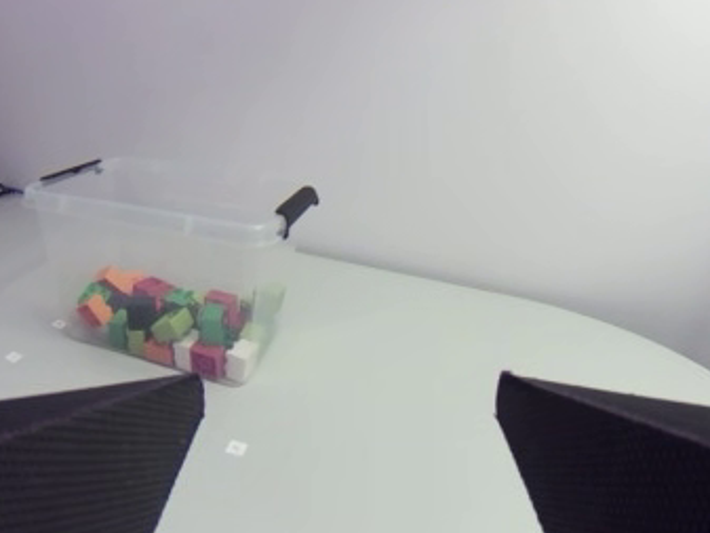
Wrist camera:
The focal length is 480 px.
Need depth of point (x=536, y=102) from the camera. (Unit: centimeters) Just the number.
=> 65.9
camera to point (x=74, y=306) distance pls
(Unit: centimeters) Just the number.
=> 45.6
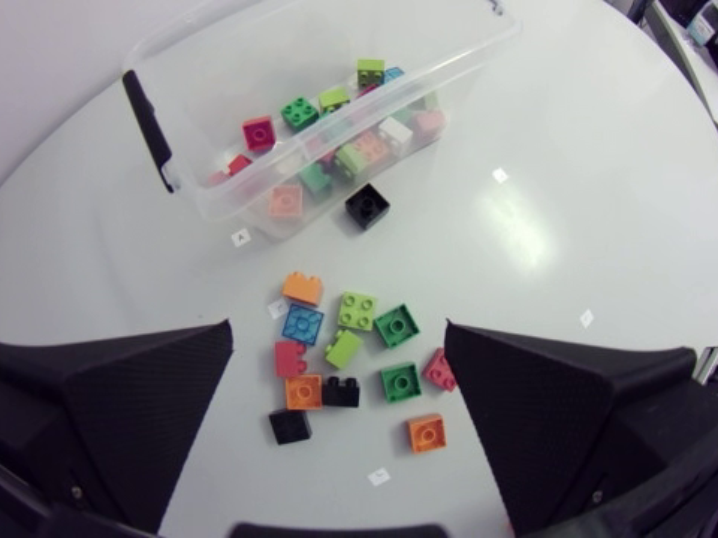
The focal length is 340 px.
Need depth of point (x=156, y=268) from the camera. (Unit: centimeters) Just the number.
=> 32.9
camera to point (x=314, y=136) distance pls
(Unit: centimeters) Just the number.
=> 17.1
